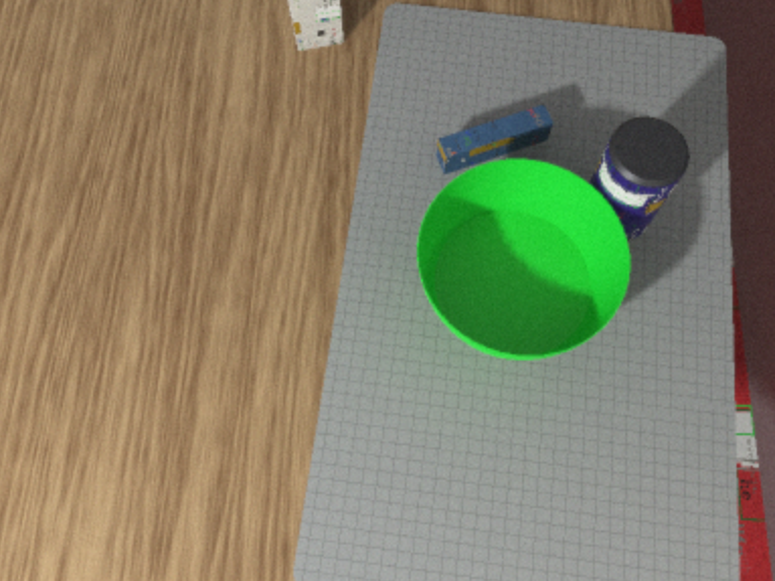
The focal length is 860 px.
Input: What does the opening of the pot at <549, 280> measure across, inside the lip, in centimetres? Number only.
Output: 17.5
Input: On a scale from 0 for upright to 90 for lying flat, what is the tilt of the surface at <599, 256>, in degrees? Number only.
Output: 16
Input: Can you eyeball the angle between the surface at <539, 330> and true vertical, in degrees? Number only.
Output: 90
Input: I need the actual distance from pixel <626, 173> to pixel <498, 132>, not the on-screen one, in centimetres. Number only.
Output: 15.0
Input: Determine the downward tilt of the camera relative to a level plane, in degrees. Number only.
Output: 71
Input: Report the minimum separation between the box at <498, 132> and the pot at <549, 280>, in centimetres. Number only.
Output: 4.4
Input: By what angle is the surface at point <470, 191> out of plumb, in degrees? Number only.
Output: 14
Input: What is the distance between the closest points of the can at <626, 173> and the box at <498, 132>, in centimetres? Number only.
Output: 6.3
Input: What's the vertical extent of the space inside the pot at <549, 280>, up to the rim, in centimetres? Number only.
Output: 6.9
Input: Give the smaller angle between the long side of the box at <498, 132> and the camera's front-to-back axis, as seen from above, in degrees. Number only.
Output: 70
